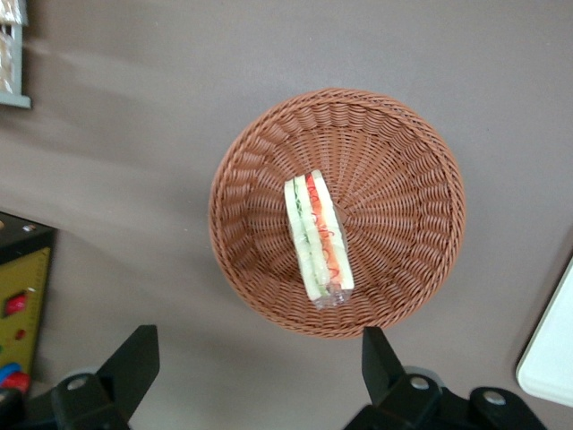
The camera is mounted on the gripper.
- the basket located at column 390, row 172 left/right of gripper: Right.
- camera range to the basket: 42.2 cm.
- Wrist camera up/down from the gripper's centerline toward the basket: Up.
